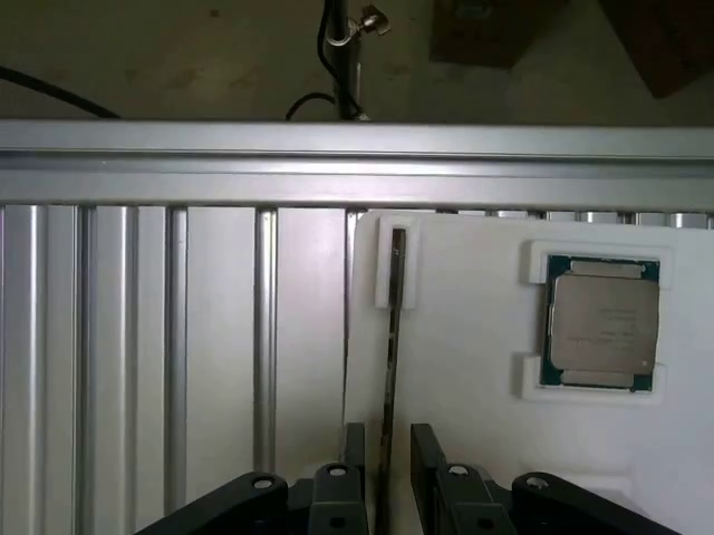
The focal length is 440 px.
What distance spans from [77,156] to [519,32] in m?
0.949

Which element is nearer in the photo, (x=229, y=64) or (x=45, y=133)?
(x=45, y=133)

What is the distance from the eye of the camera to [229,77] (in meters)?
1.032

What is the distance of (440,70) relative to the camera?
1.036 meters

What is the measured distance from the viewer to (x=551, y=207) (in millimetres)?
191

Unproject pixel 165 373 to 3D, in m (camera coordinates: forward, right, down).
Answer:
(0.191, -0.083, 0.044)

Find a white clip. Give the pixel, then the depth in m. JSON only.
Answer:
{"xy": [409, 271], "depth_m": 0.169}

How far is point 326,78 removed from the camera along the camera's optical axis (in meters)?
1.028

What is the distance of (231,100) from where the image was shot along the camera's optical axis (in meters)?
1.029

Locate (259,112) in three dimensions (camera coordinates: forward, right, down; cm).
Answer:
(102.6, -22.7, -37.7)

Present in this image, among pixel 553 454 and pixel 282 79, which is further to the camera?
pixel 282 79

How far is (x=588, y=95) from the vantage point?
1.038 meters

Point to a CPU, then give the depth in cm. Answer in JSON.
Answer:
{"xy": [602, 323], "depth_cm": 17.1}

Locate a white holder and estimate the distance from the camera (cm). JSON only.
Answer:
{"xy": [468, 378], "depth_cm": 18.4}

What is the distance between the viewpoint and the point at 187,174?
19.1 centimetres

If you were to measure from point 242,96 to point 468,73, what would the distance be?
21.11 inches

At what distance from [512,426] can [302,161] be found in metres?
0.145

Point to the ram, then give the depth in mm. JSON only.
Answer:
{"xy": [389, 334], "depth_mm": 181}

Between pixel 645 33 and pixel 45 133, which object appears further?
pixel 645 33

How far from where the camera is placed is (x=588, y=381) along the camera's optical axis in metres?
0.173

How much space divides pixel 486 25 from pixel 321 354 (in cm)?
91.8
